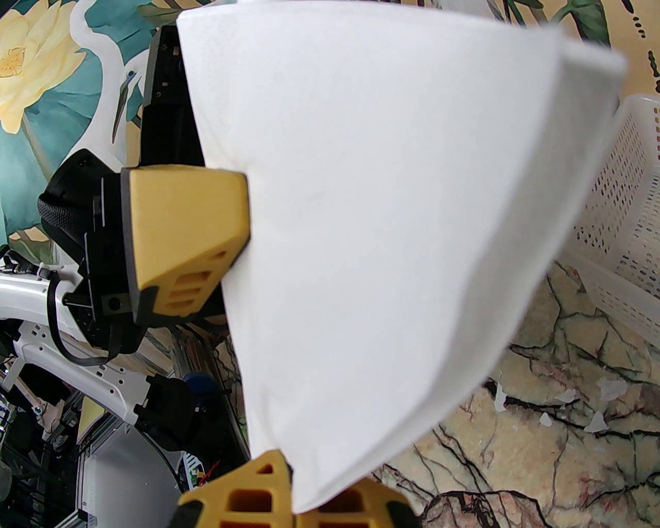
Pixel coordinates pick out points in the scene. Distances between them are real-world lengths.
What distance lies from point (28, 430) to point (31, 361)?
1.592m

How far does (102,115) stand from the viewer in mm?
530

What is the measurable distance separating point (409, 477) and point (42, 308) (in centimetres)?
37.4

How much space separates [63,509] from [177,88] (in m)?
3.191

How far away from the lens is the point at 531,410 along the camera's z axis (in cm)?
23.6

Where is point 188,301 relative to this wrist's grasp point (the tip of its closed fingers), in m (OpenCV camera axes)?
(-0.038, -0.037, 0.020)

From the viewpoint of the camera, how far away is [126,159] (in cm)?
57.3

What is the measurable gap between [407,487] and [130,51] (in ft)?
2.626

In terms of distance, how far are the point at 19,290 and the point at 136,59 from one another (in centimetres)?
50.9

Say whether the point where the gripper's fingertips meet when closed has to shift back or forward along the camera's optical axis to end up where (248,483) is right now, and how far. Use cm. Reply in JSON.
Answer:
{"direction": "back", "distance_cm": 2.2}

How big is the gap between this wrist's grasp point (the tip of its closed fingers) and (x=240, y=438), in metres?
0.418

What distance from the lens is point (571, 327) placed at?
10.13 inches

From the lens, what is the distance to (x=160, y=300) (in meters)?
0.101

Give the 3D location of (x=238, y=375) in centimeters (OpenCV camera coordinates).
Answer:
(-10.0, 18.3, 56.2)

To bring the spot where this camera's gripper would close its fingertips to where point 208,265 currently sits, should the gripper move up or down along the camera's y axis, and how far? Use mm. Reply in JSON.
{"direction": "up", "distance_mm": 49}

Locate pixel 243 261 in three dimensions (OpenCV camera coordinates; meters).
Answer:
(-0.014, -0.001, 0.092)

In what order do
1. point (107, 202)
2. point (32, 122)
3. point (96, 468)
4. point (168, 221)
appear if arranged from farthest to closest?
point (96, 468), point (32, 122), point (107, 202), point (168, 221)

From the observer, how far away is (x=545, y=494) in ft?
0.560

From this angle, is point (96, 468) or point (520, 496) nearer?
point (520, 496)

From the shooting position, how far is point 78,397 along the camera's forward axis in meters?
1.042

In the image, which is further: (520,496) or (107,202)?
(520,496)

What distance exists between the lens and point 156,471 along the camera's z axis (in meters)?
0.493

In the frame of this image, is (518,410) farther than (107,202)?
Yes

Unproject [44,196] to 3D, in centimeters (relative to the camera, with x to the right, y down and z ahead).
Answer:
(-16.8, -4.7, 17.8)

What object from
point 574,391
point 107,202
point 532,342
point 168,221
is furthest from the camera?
point 532,342

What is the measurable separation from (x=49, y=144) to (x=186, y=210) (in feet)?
2.151

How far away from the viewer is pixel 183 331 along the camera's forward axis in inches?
28.15
